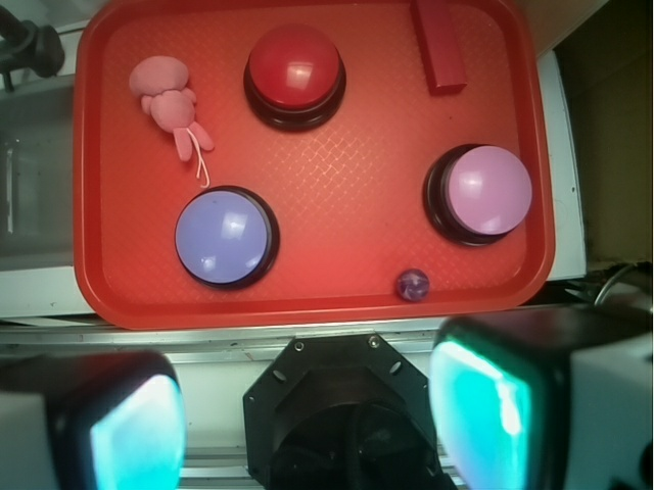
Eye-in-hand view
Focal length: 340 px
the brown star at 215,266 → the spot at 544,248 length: Brown star not visible
the pink button at 487,190 distance to camera: 26 centimetres
lens-to-ball distance: 27 centimetres
